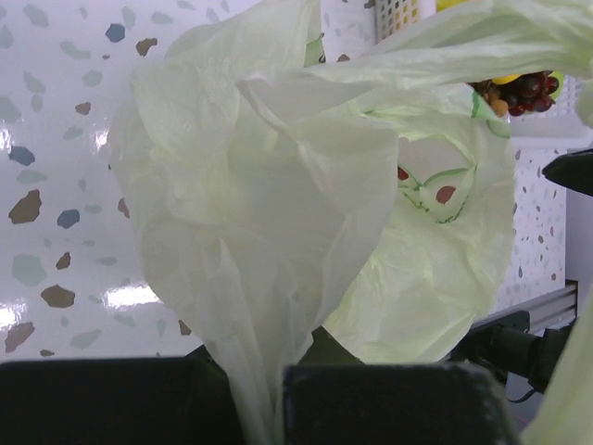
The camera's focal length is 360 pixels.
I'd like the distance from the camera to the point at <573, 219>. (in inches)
Looks like 27.6 in.

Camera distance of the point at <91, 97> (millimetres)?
266 mm or so.

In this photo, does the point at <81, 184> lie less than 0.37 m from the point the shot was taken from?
yes

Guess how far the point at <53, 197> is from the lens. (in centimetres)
Roughly 25.6 cm.

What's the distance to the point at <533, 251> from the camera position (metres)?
0.625 m.

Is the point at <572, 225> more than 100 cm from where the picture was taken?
no

